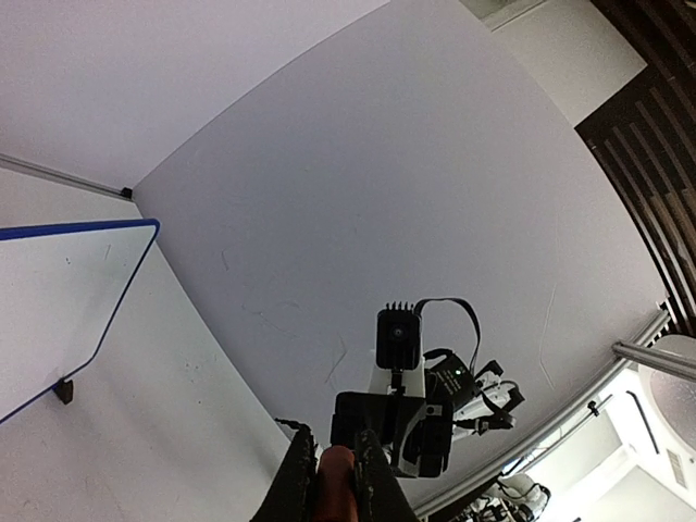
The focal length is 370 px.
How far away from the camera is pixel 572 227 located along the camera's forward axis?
734 mm

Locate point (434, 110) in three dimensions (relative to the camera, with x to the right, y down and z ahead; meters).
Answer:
(0.219, -0.329, 0.786)

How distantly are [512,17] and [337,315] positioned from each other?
1767 mm

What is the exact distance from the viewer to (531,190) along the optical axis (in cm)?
75.0

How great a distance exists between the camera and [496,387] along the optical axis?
1.760 ft

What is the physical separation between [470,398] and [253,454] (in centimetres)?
43.8

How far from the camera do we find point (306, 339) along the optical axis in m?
0.786

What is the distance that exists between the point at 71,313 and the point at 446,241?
68.7 cm

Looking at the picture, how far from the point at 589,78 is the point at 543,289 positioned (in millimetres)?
1463

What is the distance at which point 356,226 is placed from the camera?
790 mm

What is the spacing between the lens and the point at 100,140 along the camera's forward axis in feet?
2.036

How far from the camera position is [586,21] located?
1.434m

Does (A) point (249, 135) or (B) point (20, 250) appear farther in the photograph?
(A) point (249, 135)

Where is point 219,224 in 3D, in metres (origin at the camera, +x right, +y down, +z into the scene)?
(-0.276, -0.068, 0.824)

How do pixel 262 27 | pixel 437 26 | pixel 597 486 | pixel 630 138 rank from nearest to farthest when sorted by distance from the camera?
pixel 262 27
pixel 437 26
pixel 630 138
pixel 597 486

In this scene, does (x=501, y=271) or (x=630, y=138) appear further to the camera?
(x=630, y=138)

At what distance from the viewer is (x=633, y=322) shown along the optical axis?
2.295 ft
